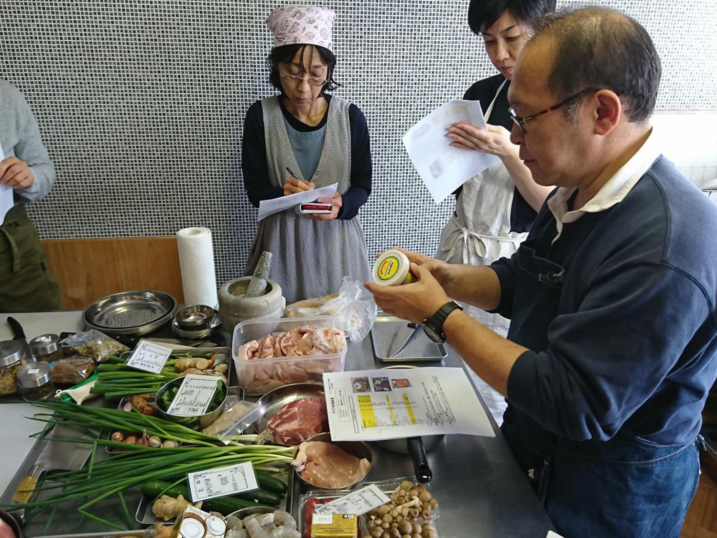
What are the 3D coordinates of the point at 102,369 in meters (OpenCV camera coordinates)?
(-0.68, 0.27, 1.46)

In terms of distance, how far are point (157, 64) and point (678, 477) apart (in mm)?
2662

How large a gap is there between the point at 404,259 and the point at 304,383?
0.42 meters

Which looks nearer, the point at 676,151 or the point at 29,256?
the point at 29,256

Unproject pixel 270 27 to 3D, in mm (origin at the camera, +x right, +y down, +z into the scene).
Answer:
(-346, -952, 2170)

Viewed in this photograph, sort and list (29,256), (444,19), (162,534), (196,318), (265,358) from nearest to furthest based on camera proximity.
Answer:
1. (162,534)
2. (265,358)
3. (196,318)
4. (29,256)
5. (444,19)

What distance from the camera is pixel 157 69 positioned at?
2.68m

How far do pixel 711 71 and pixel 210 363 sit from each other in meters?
3.03

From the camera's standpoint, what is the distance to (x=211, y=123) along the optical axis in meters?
2.81

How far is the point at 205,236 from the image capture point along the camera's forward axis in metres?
1.81

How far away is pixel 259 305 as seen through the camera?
164 centimetres

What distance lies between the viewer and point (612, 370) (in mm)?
950

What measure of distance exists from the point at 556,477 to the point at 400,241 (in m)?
2.09

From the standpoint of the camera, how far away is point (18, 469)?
1204 millimetres

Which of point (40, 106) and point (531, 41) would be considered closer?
point (531, 41)

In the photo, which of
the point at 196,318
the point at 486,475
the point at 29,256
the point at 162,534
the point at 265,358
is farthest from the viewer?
the point at 29,256

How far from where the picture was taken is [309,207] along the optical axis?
2.25 metres

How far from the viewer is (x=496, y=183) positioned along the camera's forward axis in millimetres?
2187

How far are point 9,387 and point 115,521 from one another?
59cm

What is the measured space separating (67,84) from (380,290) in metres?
2.18

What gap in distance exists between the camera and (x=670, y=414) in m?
1.10

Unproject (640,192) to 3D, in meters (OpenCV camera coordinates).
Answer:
(0.53, -0.15, 1.04)

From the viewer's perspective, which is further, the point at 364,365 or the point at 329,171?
the point at 329,171
